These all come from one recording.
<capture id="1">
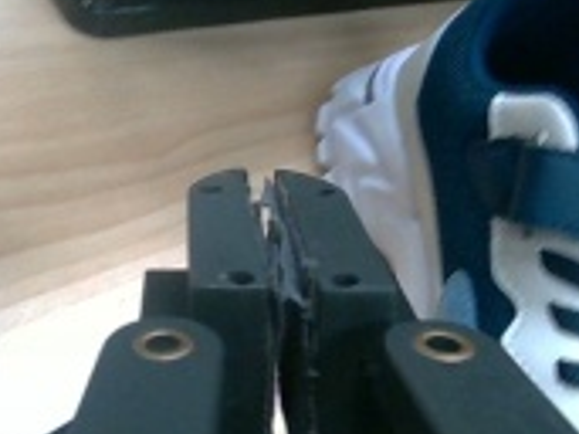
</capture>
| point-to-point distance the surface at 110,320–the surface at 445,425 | 16 centimetres |
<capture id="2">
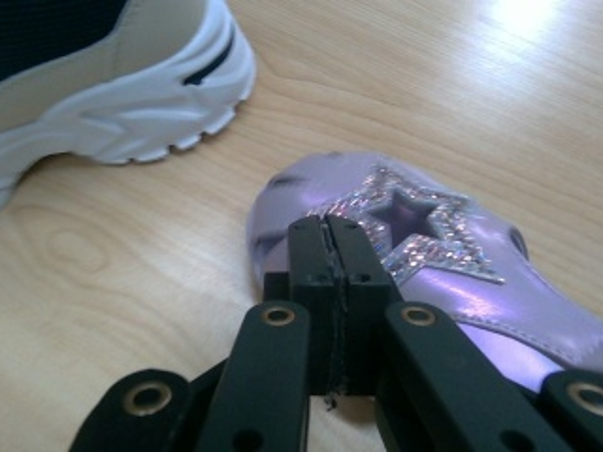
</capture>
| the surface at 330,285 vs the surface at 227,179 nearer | the surface at 330,285 |
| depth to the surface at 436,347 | 6 centimetres |
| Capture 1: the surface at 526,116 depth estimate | 20 centimetres |
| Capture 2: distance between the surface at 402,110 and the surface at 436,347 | 16 centimetres |
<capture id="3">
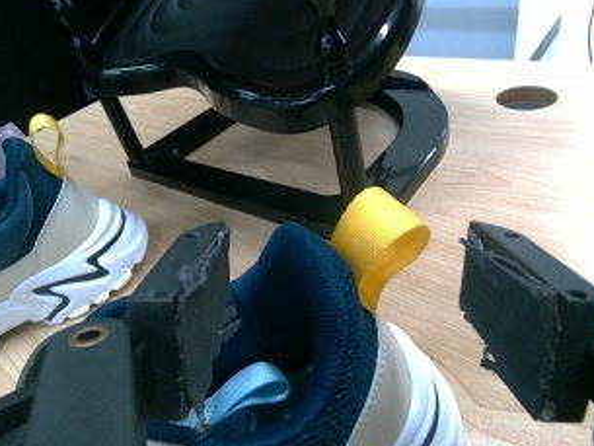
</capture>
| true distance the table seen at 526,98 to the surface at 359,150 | 23 centimetres |
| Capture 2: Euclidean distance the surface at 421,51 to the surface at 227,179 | 13 centimetres |
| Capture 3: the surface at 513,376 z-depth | 8 centimetres |
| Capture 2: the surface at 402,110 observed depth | 20 centimetres |
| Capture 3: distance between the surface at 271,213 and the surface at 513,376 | 23 centimetres |
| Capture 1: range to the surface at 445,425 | 7 centimetres |
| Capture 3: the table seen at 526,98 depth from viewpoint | 37 centimetres |
